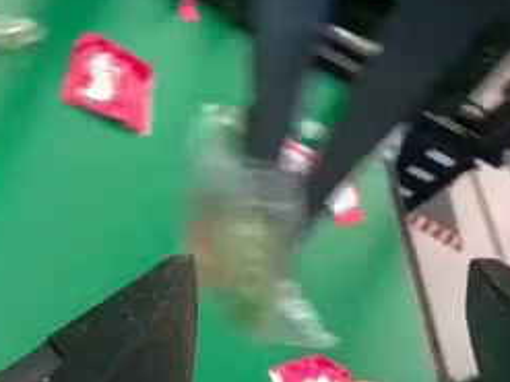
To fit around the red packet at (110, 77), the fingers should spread 0.071 m.
